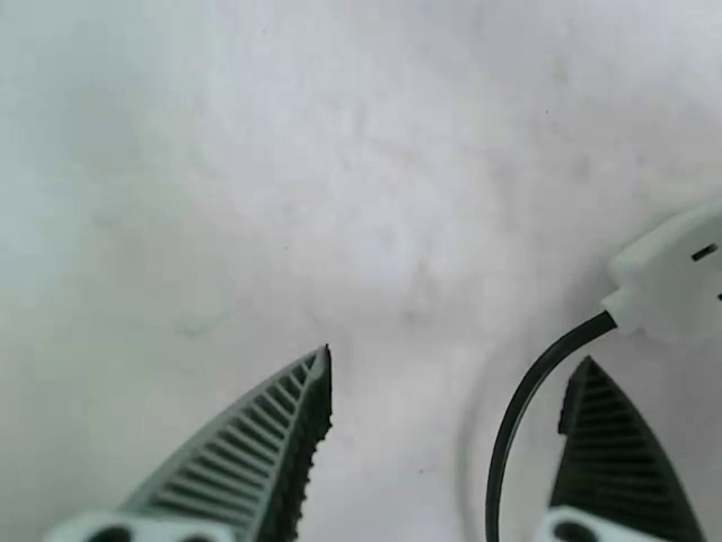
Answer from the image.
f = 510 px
Q: What depth does the camera see the point at x=457, y=217 at? Tell me briefly.
A: Depth: 5.7 inches.
Q: What's the camera's distance to the point at x=513, y=254? Tell me briefly.
A: It's roughly 5.7 inches from the lens.
Q: distance the point at x=302, y=204 and the point at x=199, y=447
Tell me briefly.
A: That's roughly 3.1 inches.
Q: does the point at x=56, y=448 sit closer to the lens than the point at x=625, y=134 does
Write 1 for yes and 0 for no.
A: 0
Q: Determine whether the point at x=102, y=289 or the point at x=199, y=447 is closer to the camera. Tell me briefly.
A: The nearer one is the point at x=199, y=447.
